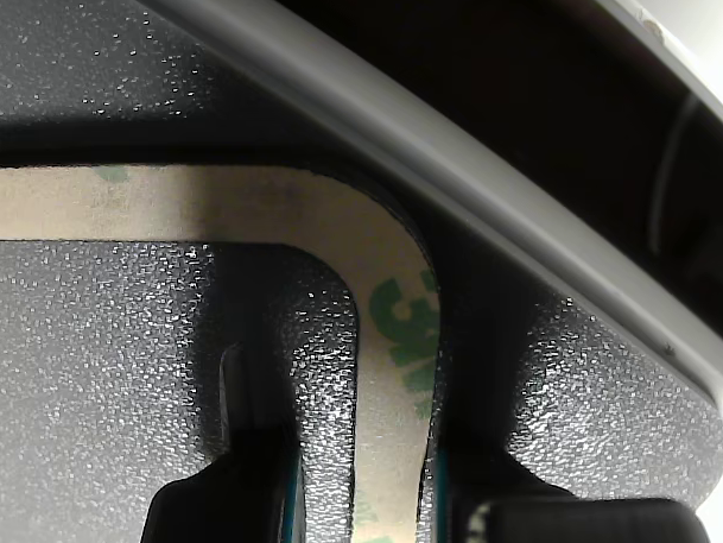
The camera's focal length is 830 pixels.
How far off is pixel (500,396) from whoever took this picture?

~12.0 cm

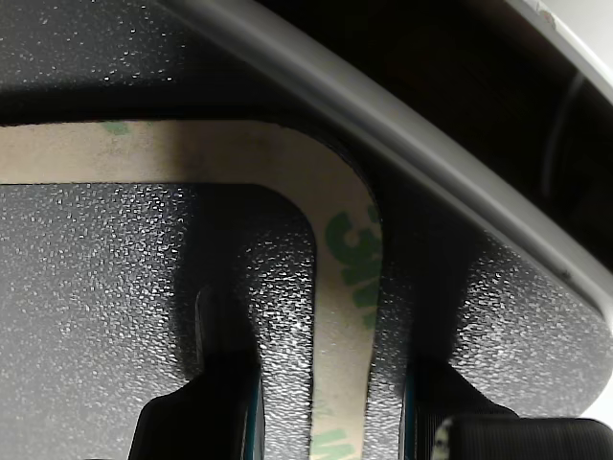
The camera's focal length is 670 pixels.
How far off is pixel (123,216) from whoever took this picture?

~10.8 cm

